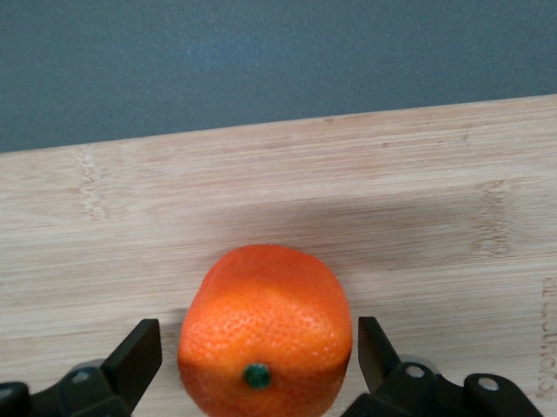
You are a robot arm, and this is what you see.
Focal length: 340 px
the spot at pixel (199, 304)-the spot at pixel (344, 406) closer to camera:
spot at pixel (199, 304)
depth reading for the orange (centimeters):
10.8
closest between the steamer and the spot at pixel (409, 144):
Can't see any steamer
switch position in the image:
No switch in view
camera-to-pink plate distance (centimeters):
Not in the image
